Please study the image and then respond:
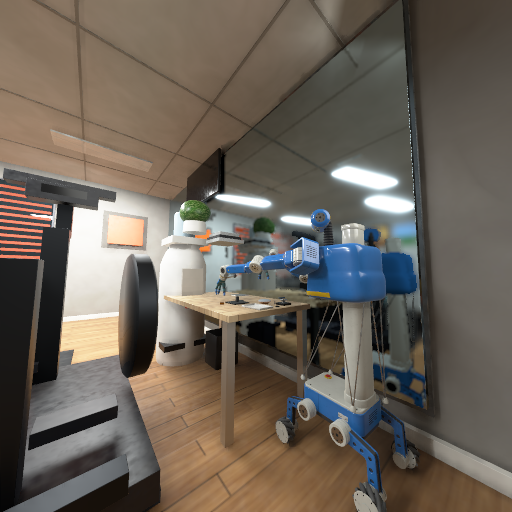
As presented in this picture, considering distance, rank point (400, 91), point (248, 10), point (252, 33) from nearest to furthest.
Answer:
point (400, 91) < point (248, 10) < point (252, 33)

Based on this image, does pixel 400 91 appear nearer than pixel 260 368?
Yes

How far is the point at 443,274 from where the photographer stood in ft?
3.86

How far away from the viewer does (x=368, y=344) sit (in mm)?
1060

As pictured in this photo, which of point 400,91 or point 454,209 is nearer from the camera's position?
point 454,209

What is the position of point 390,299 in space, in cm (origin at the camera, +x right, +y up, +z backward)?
(86.3, -27.9, -128.8)

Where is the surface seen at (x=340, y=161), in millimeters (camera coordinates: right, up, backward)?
(679, 759, -1613)

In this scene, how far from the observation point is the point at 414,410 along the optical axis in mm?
1240

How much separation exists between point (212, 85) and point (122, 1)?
2.771ft

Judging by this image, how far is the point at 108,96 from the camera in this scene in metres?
2.29

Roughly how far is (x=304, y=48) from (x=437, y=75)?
1138mm

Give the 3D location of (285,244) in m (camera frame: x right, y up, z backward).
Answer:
(0.297, 0.116, -2.019)

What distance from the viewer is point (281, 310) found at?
1.47m

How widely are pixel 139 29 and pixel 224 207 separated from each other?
1.84m

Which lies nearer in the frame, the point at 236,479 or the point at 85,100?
the point at 236,479

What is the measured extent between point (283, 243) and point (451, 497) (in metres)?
1.77

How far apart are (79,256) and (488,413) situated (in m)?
5.95

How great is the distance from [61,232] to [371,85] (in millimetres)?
2619

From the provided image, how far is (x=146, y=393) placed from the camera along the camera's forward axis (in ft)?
5.48

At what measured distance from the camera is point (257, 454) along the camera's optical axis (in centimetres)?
111.6

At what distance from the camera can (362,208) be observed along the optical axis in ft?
4.78

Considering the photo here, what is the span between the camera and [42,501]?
0.65 metres

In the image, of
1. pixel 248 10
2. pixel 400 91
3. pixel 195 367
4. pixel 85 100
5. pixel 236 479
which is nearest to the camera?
pixel 236 479
